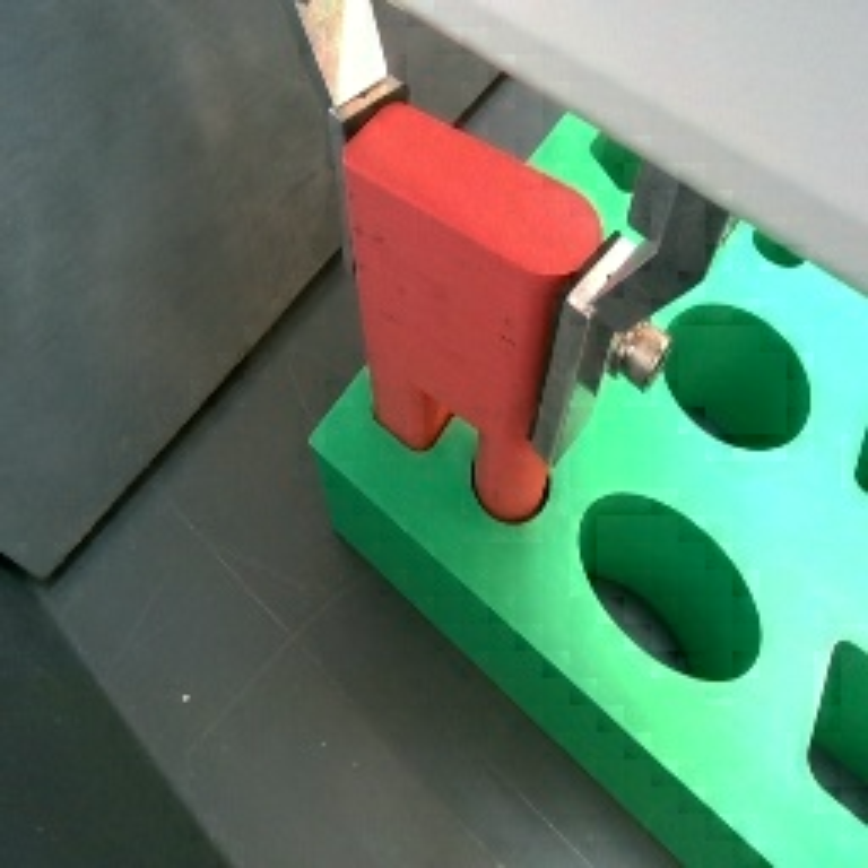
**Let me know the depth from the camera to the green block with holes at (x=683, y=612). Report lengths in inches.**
Estimated at 7.7 inches.

